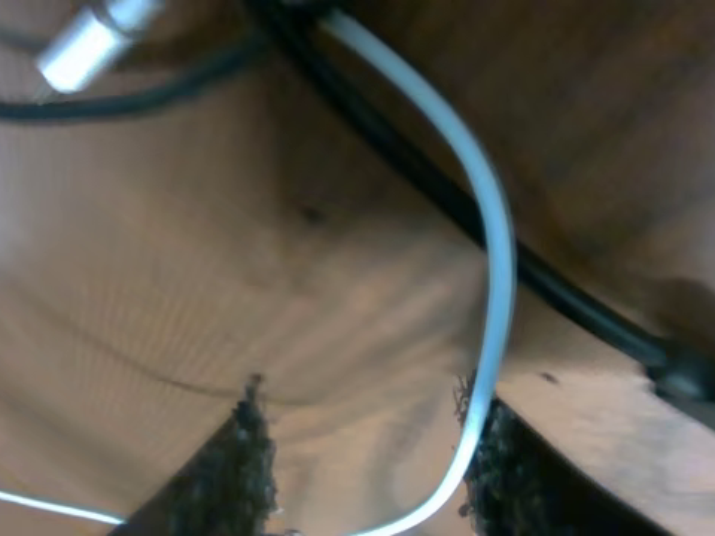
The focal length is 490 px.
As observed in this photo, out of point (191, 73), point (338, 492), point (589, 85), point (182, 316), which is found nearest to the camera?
point (589, 85)

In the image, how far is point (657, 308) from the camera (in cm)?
7.4

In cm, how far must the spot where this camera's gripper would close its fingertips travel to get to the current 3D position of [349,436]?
5.5

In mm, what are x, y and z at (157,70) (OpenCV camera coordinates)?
(-37, -36, 88)

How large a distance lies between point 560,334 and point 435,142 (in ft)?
0.134

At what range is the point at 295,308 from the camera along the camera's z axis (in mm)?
116

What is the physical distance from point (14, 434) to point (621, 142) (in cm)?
56.5

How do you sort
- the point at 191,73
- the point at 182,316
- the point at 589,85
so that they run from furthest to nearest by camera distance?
the point at 182,316 > the point at 191,73 > the point at 589,85

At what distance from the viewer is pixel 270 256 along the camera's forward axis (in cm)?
10.8

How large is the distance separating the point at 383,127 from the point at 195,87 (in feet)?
0.122

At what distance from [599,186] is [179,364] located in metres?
0.147

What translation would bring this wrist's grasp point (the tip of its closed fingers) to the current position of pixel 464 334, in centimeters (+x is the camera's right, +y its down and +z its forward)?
(2.3, -2.1, 0.2)

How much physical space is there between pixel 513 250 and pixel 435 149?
0.020m

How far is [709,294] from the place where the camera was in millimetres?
69

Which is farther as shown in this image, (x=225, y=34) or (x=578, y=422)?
(x=578, y=422)

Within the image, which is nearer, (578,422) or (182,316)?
(578,422)

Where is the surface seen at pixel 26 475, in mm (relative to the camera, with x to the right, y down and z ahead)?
(-441, 276, 632)

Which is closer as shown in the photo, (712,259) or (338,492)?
(712,259)

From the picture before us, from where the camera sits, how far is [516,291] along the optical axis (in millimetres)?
84

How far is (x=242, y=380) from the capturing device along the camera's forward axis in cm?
15.5

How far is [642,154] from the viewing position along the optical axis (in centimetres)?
6.1

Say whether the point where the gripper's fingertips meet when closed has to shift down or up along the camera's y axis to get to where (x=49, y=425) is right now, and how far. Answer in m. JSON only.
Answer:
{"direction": "down", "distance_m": 0.079}

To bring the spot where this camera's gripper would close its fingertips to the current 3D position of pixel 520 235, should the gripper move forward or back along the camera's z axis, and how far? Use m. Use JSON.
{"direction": "back", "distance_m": 0.018}

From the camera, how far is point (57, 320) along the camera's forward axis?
7.83 inches

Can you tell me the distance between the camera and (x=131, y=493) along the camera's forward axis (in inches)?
14.62

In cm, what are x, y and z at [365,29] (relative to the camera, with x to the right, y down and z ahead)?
(0.1, -3.3, 6.7)

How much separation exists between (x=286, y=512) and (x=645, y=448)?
0.176 metres
